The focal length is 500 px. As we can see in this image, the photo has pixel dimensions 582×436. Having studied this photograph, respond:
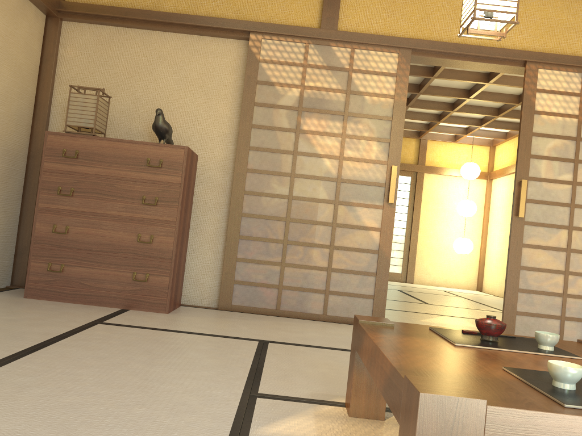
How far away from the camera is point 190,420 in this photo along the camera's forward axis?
162 centimetres

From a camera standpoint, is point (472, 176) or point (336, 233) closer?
point (336, 233)

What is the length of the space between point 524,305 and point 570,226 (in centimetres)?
73

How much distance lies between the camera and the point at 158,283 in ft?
11.6

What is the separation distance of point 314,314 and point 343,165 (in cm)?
122

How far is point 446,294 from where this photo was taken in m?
8.15

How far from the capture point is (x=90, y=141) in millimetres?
3576

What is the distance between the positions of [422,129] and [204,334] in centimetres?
744

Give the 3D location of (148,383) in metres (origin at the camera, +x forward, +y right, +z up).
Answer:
(1.95, -0.55, -0.64)

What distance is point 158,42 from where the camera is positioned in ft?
13.8

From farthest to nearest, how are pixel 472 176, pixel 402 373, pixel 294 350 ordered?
pixel 472 176 → pixel 294 350 → pixel 402 373

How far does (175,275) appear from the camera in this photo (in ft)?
11.9

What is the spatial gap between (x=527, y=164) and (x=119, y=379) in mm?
3474

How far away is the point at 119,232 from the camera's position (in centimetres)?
355

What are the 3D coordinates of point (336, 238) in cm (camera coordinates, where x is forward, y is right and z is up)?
(404, 36, -17)

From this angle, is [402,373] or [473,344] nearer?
[402,373]

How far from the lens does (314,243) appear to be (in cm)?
403

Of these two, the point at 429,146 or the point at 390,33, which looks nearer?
the point at 390,33

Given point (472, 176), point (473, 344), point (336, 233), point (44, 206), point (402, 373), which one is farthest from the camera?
point (472, 176)

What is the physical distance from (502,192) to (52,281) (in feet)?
27.1

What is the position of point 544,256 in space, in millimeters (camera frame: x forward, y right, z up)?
(4028, 2028, -307)

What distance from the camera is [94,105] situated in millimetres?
3684

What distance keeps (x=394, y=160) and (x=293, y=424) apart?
2.76m
